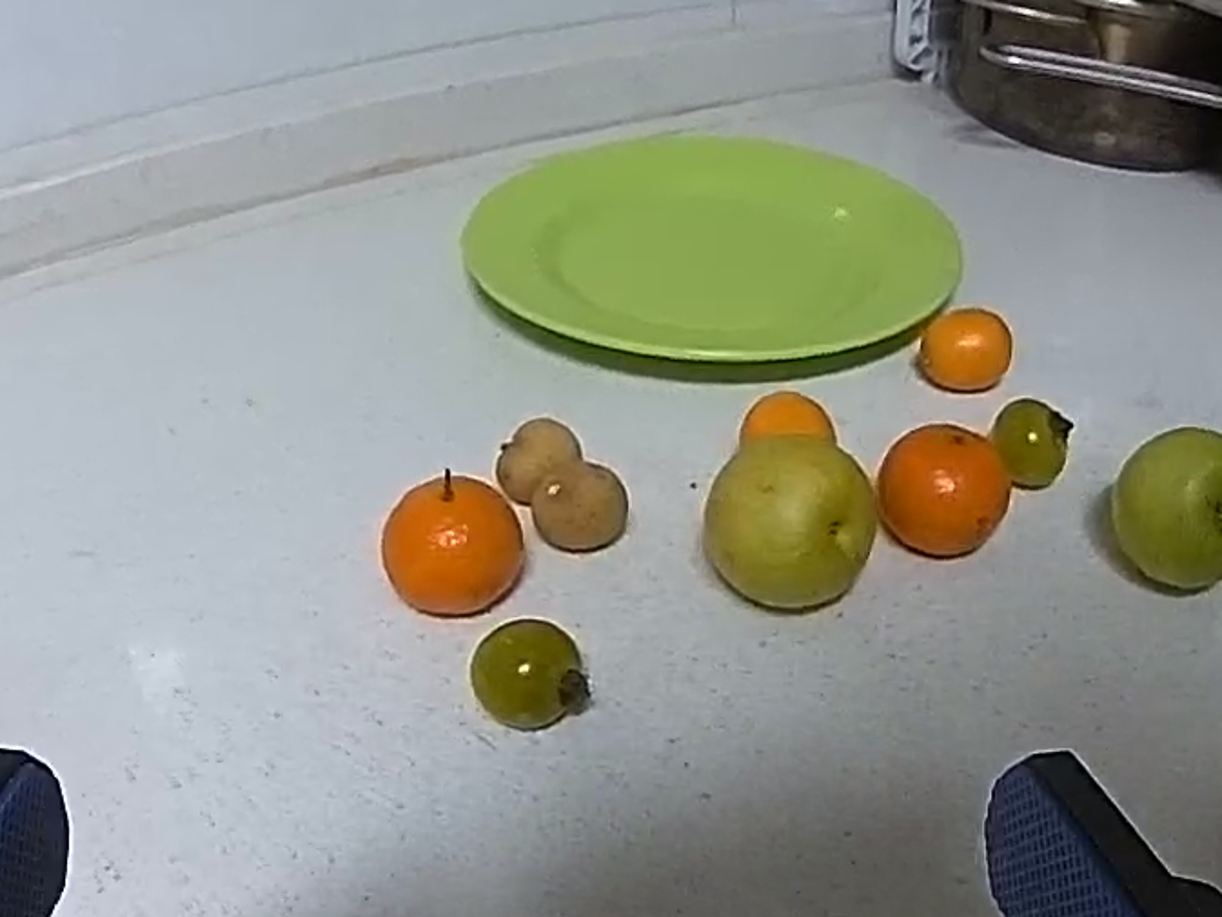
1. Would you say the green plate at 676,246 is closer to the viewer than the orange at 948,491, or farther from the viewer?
farther
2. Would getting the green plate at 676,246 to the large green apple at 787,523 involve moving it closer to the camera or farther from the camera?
closer
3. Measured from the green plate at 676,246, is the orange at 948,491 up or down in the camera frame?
down
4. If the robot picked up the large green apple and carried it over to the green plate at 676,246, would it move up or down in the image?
up
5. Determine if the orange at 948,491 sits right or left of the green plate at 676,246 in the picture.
right
